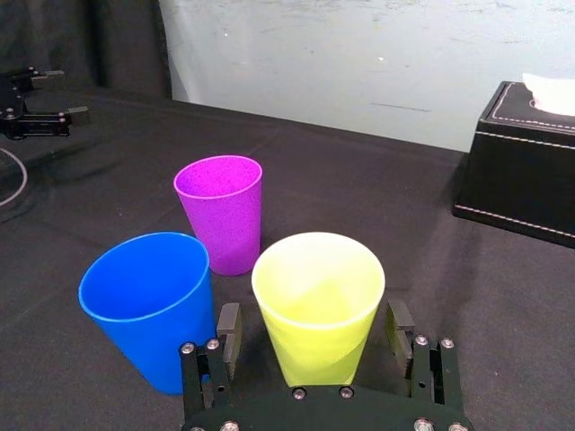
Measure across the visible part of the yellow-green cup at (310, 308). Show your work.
True size ≈ 5.1 cm
Edge pixels: (261, 310), (377, 306)
Size in the image = √((377 − 261)² + (310 − 306)²) = 116 px
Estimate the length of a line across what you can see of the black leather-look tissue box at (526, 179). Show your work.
True size ≈ 10.1 cm
Edge pixels: (513, 230), (545, 112)
Size in the image = √((545 − 513)² + (230 − 112)²) = 122 px
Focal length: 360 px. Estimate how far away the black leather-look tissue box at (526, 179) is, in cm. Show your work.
Distance from the camera = focal length × true size ÷ size in the image = 360 × 10.1 ÷ 122 = 29.8 cm
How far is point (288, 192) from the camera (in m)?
0.389
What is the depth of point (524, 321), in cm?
24.0
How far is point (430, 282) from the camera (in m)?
0.274
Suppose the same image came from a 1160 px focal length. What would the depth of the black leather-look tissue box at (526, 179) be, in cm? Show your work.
Distance from the camera = focal length × true size ÷ size in the image = 1160 × 10.1 ÷ 122 = 96.0 cm
